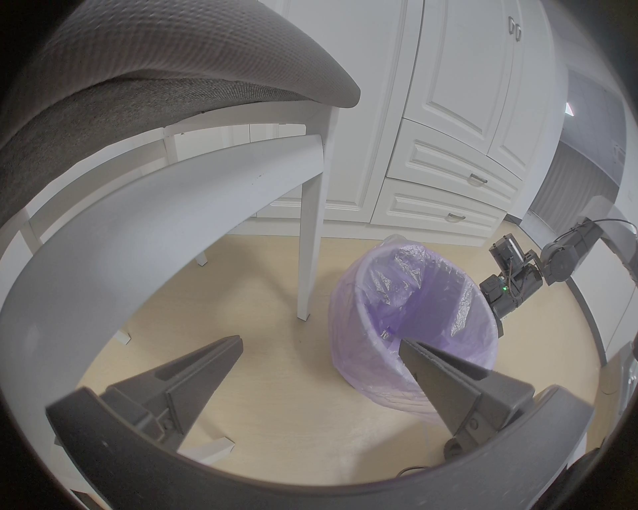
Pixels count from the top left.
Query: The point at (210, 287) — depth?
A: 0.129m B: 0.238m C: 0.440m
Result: C
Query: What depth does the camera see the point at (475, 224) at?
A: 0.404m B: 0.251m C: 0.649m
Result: C
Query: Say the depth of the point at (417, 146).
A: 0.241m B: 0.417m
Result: B
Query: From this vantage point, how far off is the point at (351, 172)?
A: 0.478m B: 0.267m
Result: A
